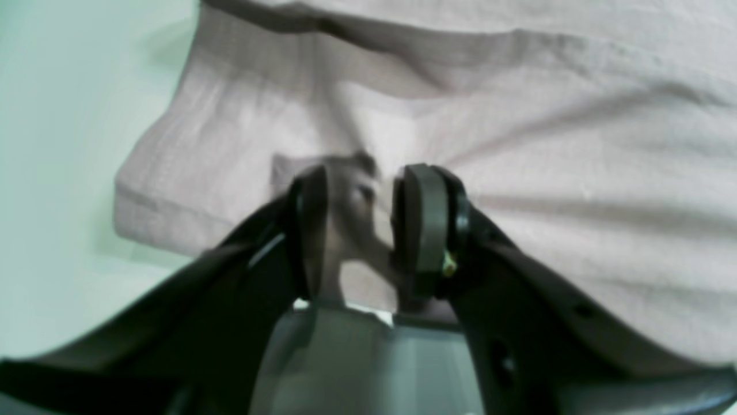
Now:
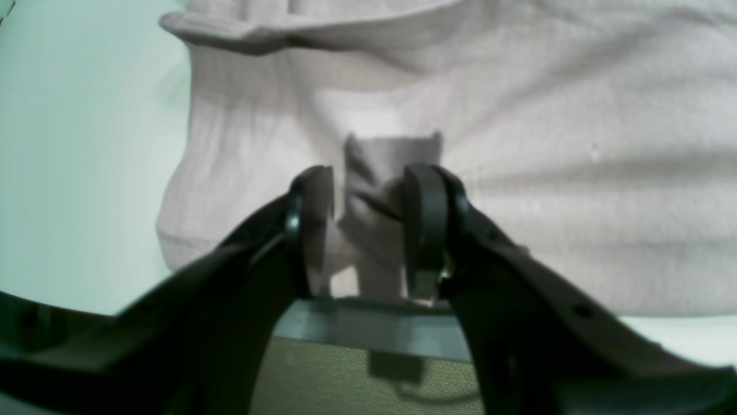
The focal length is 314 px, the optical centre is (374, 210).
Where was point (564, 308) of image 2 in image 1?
on the gripper
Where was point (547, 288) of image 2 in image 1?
on the gripper
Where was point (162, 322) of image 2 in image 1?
on the gripper
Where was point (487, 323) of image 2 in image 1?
on the gripper
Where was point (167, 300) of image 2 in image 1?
on the gripper
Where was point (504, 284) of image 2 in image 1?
on the gripper
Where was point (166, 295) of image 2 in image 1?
on the gripper
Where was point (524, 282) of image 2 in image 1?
on the gripper
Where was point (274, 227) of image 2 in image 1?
on the gripper
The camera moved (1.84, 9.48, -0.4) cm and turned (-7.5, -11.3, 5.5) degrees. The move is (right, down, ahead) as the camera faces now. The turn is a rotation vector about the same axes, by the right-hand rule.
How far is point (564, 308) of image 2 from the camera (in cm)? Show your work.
Match in image 1: it moves with the camera, so can't triangulate
Depth by eye ≈ 5.7 cm
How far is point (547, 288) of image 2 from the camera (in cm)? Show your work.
Match in image 1: it moves with the camera, so can't triangulate
Depth by eye ≈ 6.1 cm
